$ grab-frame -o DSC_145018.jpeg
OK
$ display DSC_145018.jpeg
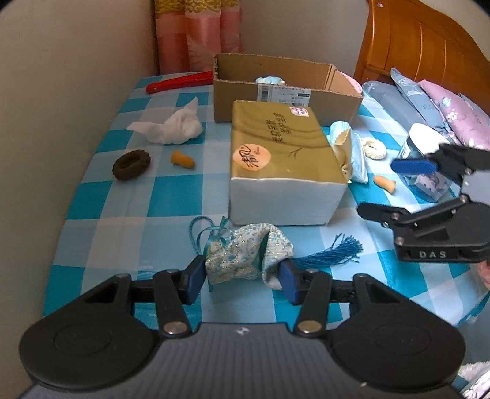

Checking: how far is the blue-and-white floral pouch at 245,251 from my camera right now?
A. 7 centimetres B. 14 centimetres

B

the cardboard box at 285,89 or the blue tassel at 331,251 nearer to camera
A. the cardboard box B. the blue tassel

B

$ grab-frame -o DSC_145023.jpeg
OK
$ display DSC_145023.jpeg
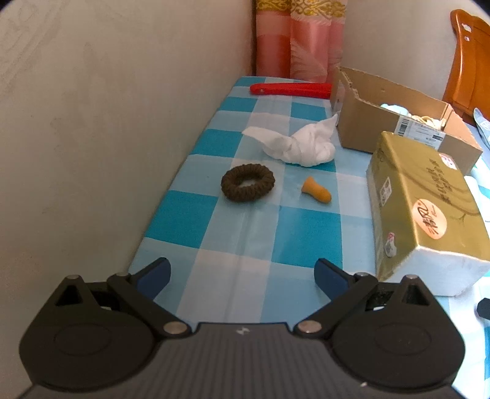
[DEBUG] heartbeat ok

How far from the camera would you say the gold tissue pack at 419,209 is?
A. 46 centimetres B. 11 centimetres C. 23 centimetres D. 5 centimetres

B

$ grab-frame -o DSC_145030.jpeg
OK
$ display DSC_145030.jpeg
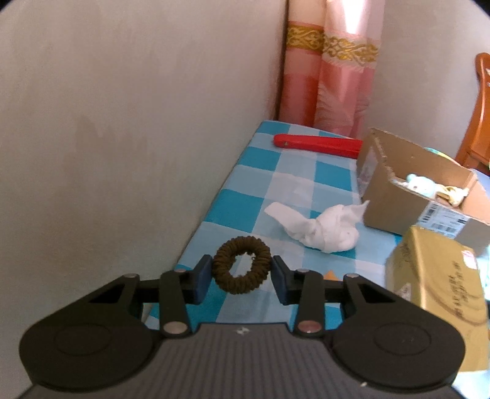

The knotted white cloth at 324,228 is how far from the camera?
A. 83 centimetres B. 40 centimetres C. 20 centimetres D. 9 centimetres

C

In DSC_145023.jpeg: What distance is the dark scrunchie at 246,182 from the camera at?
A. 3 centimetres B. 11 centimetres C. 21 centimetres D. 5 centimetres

C

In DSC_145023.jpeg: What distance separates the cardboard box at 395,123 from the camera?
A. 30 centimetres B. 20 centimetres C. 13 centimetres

B

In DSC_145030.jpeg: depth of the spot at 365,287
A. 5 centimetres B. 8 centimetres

B

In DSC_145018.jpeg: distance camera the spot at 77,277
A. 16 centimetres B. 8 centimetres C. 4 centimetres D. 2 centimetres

A

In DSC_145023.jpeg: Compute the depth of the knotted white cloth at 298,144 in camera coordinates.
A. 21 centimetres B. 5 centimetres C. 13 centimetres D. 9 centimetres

A

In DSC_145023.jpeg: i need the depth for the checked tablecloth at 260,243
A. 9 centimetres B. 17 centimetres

B

